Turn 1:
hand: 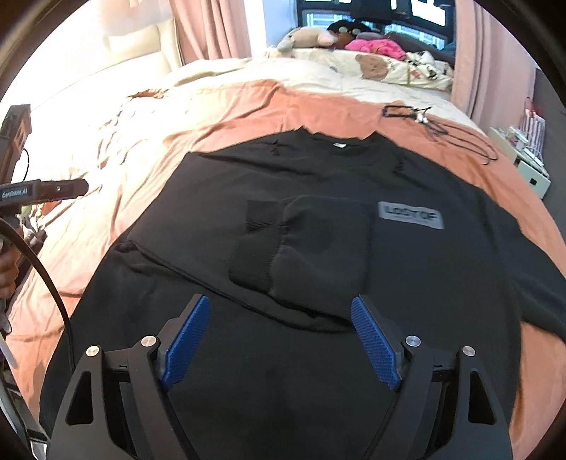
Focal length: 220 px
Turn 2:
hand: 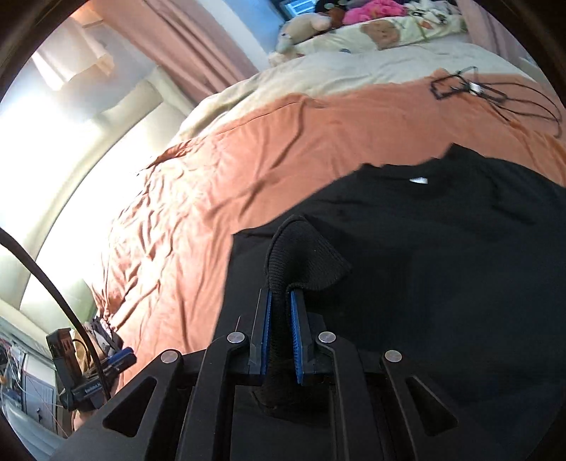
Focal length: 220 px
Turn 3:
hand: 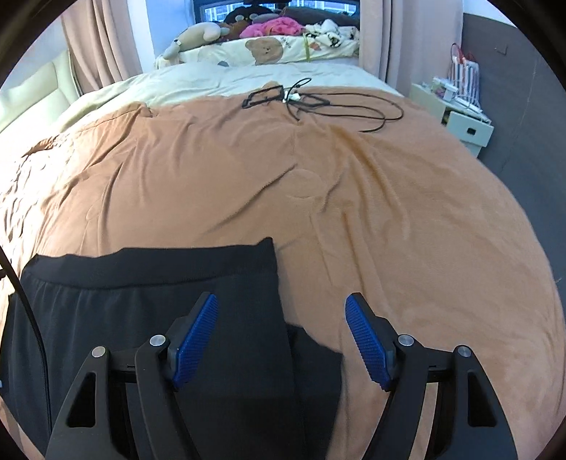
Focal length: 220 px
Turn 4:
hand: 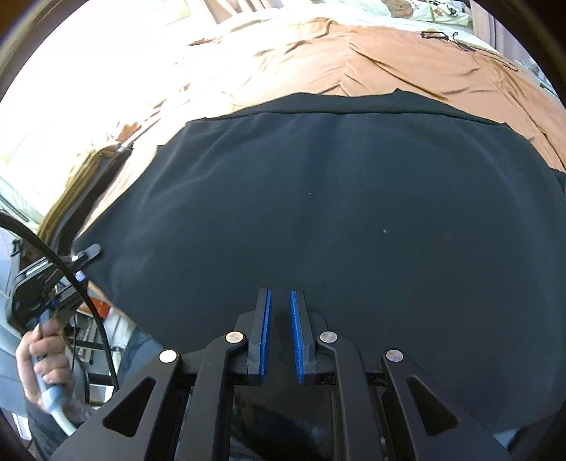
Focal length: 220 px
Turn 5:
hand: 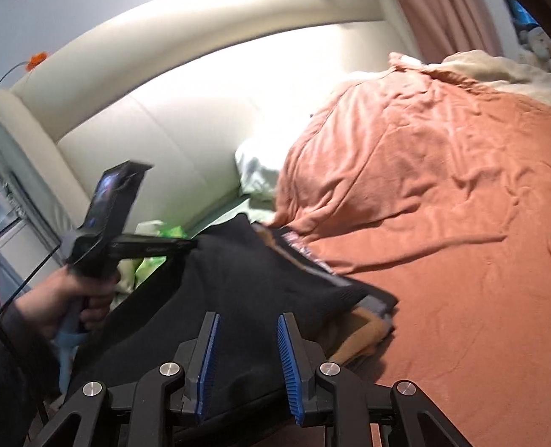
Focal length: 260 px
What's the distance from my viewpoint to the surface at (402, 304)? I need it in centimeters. 26.2
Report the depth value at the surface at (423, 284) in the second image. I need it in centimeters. 17.8
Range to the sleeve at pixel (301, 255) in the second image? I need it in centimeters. 13.8
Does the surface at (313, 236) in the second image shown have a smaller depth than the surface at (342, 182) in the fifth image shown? Yes
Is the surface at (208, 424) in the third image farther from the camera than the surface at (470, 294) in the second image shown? No
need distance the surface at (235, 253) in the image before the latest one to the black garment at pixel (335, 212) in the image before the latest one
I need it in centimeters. 7.1
